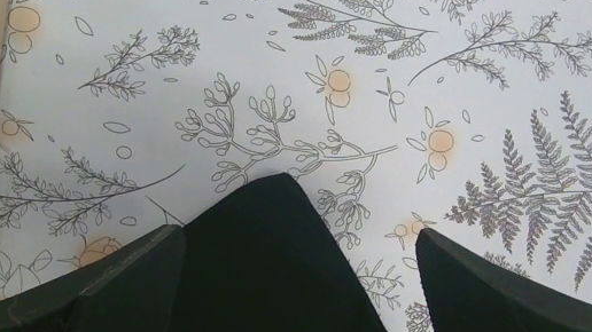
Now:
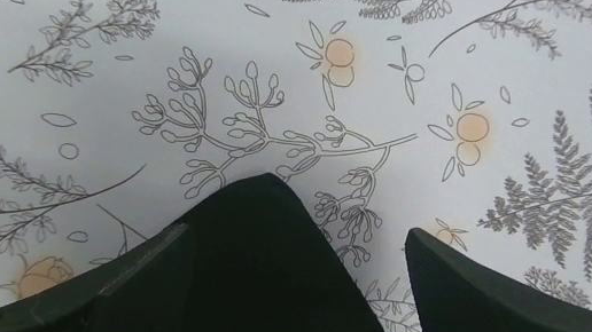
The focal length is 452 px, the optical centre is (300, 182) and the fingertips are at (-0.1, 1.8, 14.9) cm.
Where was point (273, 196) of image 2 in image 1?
[284, 191]
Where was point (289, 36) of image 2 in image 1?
[300, 66]
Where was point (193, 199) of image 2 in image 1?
[221, 193]
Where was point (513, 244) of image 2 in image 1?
[472, 233]
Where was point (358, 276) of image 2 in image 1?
[350, 257]
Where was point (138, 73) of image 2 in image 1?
[181, 92]
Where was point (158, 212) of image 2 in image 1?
[194, 203]
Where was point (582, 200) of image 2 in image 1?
[525, 200]
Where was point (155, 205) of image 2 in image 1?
[191, 197]
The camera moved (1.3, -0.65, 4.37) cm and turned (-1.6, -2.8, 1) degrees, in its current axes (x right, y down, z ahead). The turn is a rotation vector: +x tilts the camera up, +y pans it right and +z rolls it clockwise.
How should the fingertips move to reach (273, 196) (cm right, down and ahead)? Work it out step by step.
Same point in image 1: (284, 191)
Lens distortion: small
With the camera's turn undone = (284, 191) rotated by (1.6, 2.8, -1) degrees = (306, 178)
Disparity in x = 306 - 273 = 33 px
Pixels from centre = 306 - 300 = 6 px
Depth = (focal length * move right - pixels from centre * move ahead) / disparity = (452 * 1.3 - 6 * 4.37) / 33 = (587.6 - 26.22) / 33 = 561.38 / 33 = 17.0 cm
Right of the camera = (x - centre x) * depth / focal length = (273 - 300) * 17.0 / 452 = -1.0 cm
Down from the camera = (y - centre y) * depth / focal length = (196 - 182) * 17.0 / 452 = 0.5 cm
From the fingertips = (right, down, depth) - fingertips = (-1.0, 0.5, 17.0) - (-0.1, 1.8, 14.9) = (-0.9, -1.3, 2.1) cm
Is that point where the fingertips would close? no
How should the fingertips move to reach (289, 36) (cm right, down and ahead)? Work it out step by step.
Same point in image 1: (300, 66)
Lens distortion: small
With the camera's turn undone = (300, 66) rotated by (1.6, 2.8, -1) degrees = (320, 52)
Disparity in x = 320 - 289 = 31 px
Pixels from centre = 320 - 300 = 20 px
Depth = (focal length * move right - pixels from centre * move ahead) / disparity = (452 * 1.3 - 20 * 4.37) / 31 = (587.6 - 87.4) / 31 = 500.2 / 31 = 16.1 cm
Right of the camera = (x - centre x) * depth / focal length = (289 - 300) * 16.1 / 452 = -0.4 cm
Down from the camera = (y - centre y) * depth / focal length = (36 - 182) * 16.1 / 452 = -5.2 cm
From the fingertips = (right, down, depth) - fingertips = (-0.4, -5.2, 16.1) - (-0.1, 1.8, 14.9) = (-0.3, -7.0, 1.2) cm
Is that point where the fingertips would close? no
